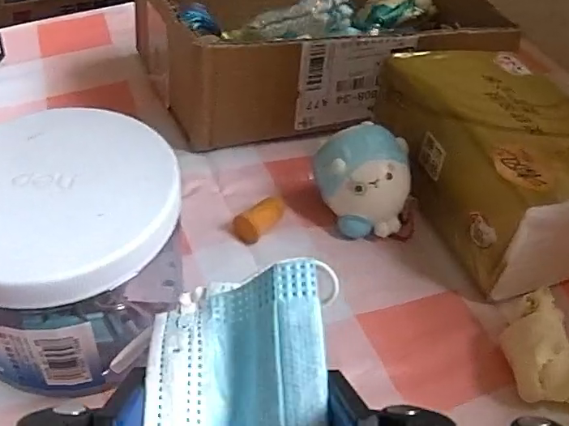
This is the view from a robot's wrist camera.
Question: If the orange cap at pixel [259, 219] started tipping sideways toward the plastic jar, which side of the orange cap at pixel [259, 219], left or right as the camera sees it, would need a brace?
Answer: left

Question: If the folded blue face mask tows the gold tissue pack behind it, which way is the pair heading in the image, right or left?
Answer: left

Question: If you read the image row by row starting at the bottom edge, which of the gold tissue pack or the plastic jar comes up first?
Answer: the plastic jar

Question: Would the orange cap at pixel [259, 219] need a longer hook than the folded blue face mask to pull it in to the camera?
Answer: yes

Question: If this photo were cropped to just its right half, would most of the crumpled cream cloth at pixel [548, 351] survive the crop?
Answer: yes

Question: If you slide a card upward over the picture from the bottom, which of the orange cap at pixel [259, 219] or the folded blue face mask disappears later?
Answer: the orange cap

